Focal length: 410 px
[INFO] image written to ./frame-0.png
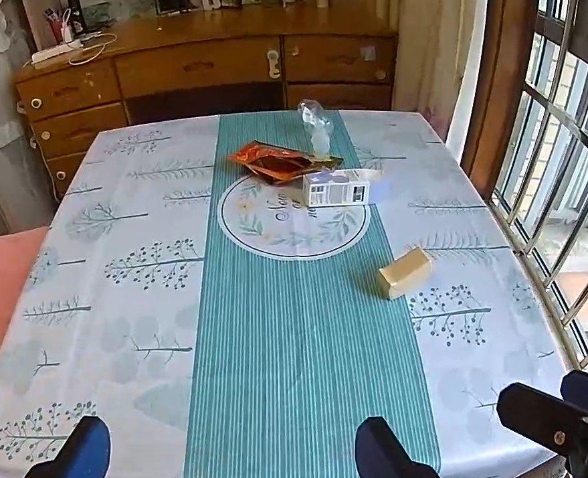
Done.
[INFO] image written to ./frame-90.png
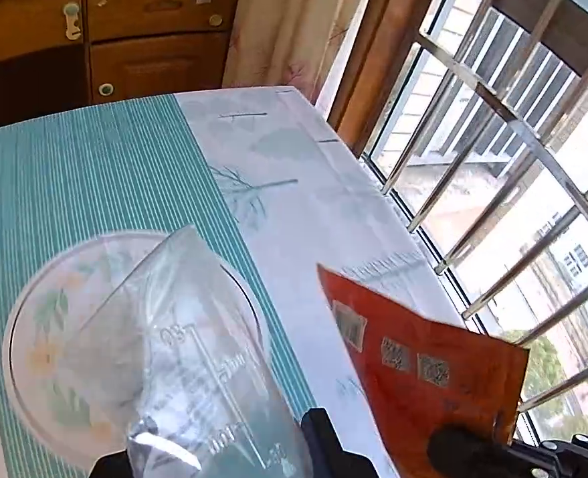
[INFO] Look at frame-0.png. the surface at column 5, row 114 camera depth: 108.2 centimeters
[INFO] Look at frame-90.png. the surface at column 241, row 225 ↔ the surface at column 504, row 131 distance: 58.5 centimeters
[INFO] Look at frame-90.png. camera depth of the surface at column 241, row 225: 37.3 centimeters
